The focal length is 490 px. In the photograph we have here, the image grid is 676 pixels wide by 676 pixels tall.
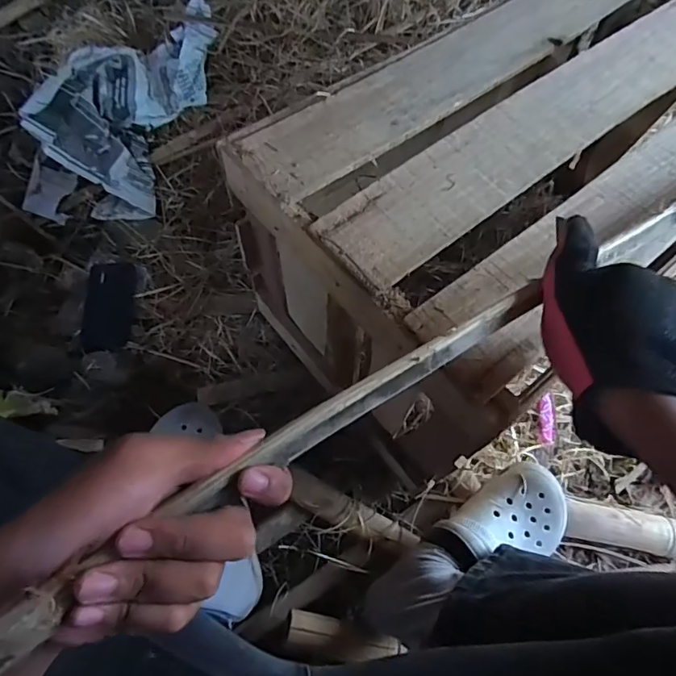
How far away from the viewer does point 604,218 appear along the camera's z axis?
0.451 meters

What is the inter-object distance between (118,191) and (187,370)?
0.376 meters

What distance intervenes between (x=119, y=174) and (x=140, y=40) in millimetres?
367

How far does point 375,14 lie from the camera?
3.382 ft

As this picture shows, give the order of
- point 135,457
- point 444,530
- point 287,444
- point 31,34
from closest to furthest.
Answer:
point 135,457, point 287,444, point 444,530, point 31,34

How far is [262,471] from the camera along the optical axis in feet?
0.778

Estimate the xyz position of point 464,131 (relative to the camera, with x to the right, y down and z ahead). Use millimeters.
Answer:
(127, -208, 491)

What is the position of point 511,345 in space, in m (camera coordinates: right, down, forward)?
(0.137, 0.006, 0.385)

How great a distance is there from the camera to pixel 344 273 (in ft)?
1.404

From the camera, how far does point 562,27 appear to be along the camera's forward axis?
1.869ft

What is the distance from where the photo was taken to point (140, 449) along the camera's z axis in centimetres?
21.7

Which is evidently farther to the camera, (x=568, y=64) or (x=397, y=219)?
(x=568, y=64)

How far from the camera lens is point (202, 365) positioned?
2.737ft

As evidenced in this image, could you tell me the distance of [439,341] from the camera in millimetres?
301

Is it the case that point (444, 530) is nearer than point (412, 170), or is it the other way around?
point (412, 170)

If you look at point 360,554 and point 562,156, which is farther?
point 360,554

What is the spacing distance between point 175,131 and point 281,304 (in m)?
0.535

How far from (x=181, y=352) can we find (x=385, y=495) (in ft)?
1.389

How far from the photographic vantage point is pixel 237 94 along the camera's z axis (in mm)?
989

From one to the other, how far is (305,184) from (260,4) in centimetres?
83.1

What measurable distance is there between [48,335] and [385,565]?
2.158 feet

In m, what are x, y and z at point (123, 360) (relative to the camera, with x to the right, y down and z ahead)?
(-0.364, 0.039, 0.833)

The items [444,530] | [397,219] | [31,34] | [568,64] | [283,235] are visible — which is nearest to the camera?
[397,219]
